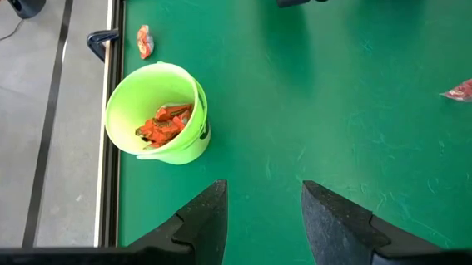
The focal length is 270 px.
Input: narrower than 40 centimeters, the lime green bucket-like basket seen at (160, 84)? (yes/no)
Output: Yes.
Input: Give the depth of the lime green bucket-like basket seen at (160, 84) relative to the camera. I need it in cm. A rough figure will do.
Output: 45
